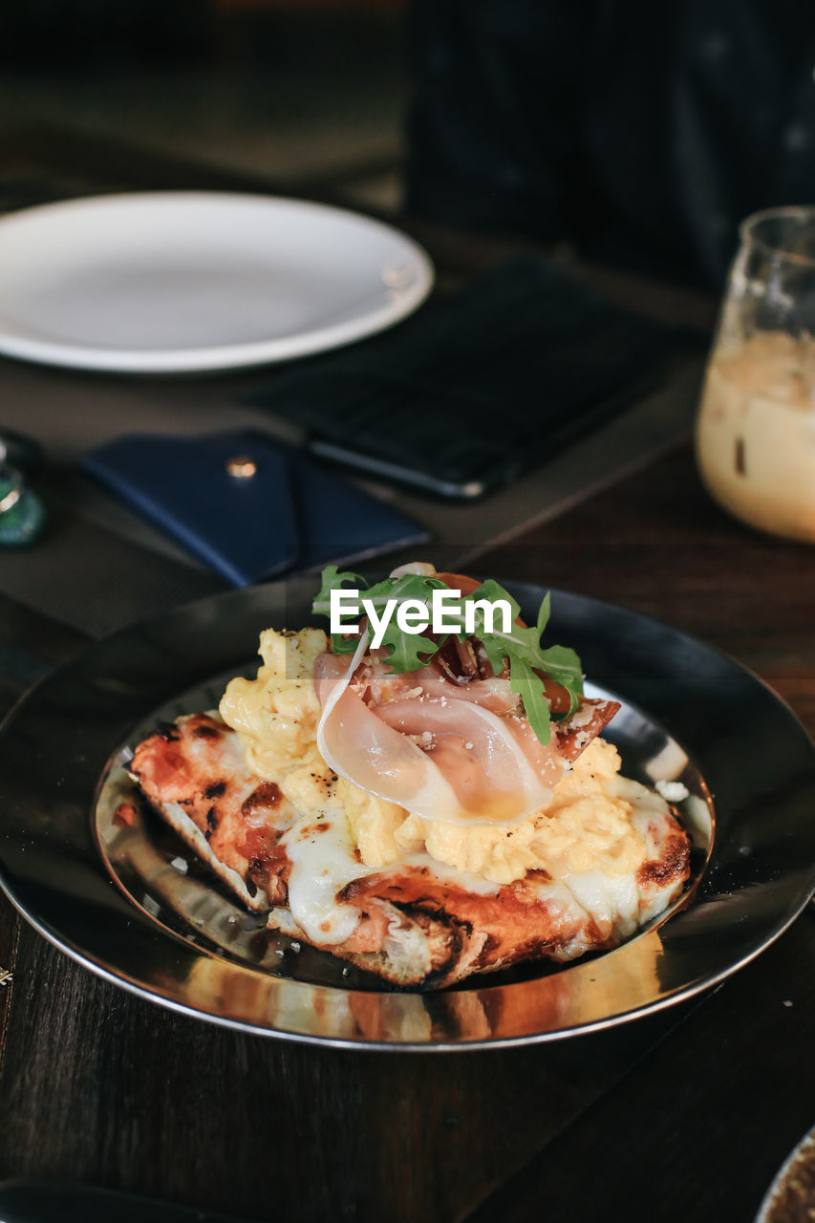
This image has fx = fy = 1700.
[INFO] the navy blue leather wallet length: 5.6in
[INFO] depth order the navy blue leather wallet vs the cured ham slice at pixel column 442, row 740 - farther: the navy blue leather wallet
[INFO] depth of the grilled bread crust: 18.0in
